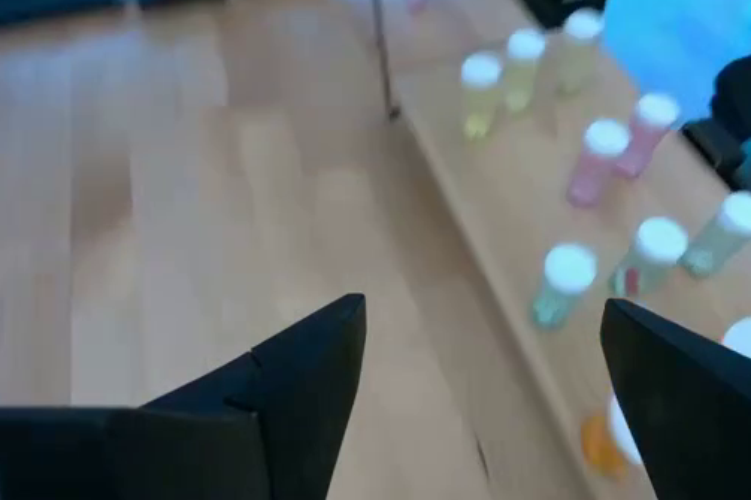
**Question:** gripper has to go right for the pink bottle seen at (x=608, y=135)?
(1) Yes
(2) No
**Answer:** 1

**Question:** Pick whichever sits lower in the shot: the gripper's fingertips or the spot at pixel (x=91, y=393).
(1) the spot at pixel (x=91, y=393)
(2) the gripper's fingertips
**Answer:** 1

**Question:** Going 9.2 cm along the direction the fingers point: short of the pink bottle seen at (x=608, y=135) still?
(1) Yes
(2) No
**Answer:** 1

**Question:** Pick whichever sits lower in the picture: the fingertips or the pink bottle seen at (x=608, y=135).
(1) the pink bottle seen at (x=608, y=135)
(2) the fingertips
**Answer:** 2

